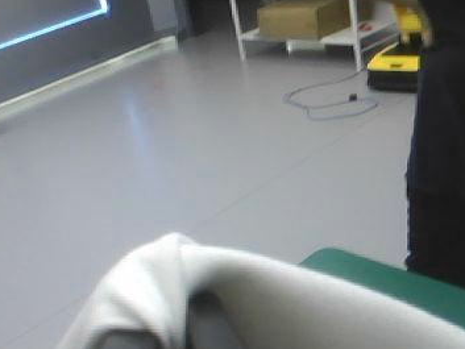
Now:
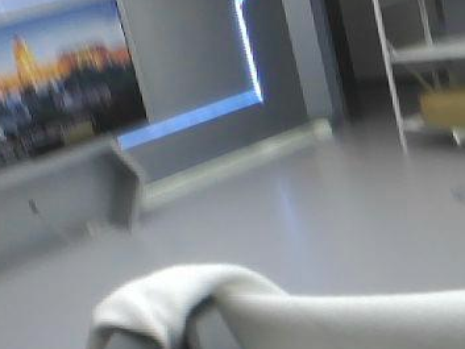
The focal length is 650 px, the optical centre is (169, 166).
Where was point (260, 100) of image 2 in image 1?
[105, 14]
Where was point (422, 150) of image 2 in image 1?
[258, 59]
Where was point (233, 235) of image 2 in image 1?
[83, 149]
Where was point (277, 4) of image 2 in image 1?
out of view
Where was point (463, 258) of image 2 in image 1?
[291, 158]
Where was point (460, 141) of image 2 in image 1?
[291, 50]
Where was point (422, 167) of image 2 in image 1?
[258, 77]
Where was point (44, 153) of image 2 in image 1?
out of view
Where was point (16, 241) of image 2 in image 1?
out of view
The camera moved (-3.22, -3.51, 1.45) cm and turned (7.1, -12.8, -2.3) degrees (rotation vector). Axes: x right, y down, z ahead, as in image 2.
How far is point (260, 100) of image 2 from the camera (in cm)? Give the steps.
Match in image 1: (105, 14)
Lens distortion: small
Without the rotation = (105, 14) rotated by (-7.1, 12.8, 2.3) degrees = (255, 97)
Disparity in x = 255 - 260 = -5 px, too small to triangulate
Depth by eye ≈ 546.6 cm
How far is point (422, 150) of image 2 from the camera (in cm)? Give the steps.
Match in image 1: (258, 59)
Lens distortion: small
Without the rotation = (258, 59) rotated by (-7.1, 12.8, 2.3) degrees = (414, 144)
Disparity in x = 414 - 422 = -8 px, too small to triangulate
Depth by eye ≈ 491.4 cm
